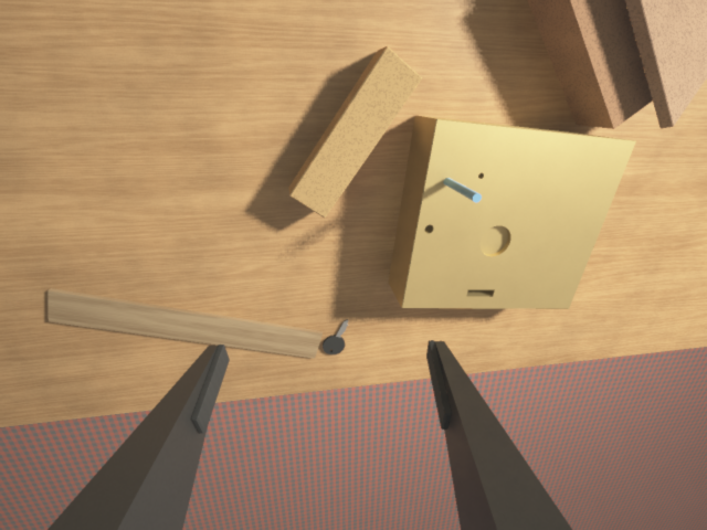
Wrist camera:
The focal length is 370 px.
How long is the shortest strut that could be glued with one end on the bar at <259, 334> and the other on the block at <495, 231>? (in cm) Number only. 8.2
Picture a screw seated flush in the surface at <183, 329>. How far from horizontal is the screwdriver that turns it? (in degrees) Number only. 90
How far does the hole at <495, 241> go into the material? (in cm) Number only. 0.5
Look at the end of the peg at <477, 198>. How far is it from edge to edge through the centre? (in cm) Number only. 0.6
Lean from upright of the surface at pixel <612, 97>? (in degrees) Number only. 90
